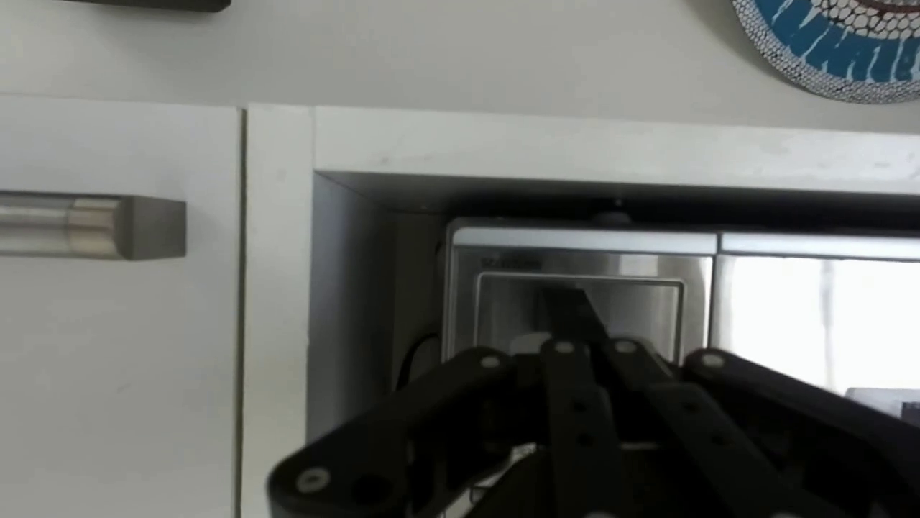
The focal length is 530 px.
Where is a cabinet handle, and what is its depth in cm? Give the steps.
Position in the image: (55, 225)
Opposite edges: (92, 257), (93, 195)
Apparent size = √((93 - 92)² + (257 - 195)²) = 62 px
Real size ≈ 1.5 cm
Depth = focal length · real size / apparent size = 530 · 1.5 / 62 = 12.8 cm
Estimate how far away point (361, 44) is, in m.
0.511
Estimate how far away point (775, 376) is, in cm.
11.4
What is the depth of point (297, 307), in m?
0.159
